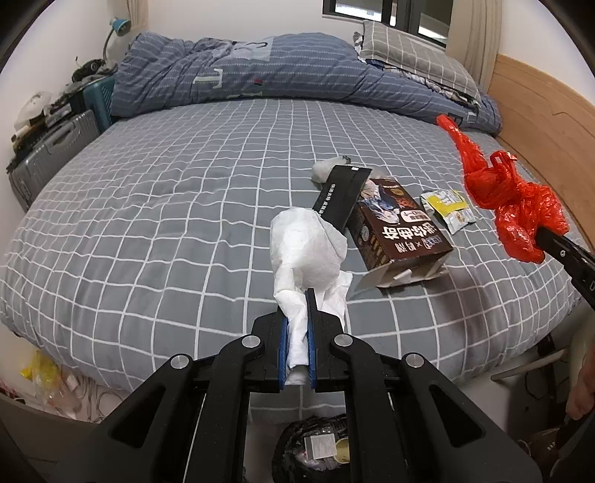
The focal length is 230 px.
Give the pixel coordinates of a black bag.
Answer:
(316,446)

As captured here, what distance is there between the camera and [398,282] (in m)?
0.21

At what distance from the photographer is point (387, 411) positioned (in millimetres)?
43

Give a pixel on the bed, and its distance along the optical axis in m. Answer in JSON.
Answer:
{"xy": [149, 208], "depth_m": 0.306}

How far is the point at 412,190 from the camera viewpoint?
371 mm

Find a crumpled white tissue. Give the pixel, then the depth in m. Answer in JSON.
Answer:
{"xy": [309, 253], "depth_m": 0.118}

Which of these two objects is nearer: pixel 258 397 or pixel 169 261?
pixel 258 397

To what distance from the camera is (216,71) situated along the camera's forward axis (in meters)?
0.67

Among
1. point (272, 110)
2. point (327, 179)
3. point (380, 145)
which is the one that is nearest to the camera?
point (327, 179)

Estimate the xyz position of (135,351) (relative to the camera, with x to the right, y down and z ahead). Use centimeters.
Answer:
(-16.5, 11.1, 17.5)

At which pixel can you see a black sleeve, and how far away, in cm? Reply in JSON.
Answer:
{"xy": [342, 193], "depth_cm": 28.3}

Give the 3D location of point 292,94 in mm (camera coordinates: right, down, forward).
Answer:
(-12, -596, 772)

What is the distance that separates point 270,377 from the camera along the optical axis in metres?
0.06

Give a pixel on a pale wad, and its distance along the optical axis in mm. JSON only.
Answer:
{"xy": [327, 169], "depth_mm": 325}

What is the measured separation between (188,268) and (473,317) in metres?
0.34

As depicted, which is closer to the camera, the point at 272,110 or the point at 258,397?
the point at 258,397

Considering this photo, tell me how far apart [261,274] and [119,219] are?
9.92 inches

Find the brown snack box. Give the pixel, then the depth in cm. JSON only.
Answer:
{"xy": [402, 238], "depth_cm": 22.4}

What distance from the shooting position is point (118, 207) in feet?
0.99

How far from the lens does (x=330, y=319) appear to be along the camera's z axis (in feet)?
0.29

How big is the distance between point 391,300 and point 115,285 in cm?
32.1

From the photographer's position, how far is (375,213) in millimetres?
251

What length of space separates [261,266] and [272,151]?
0.957ft
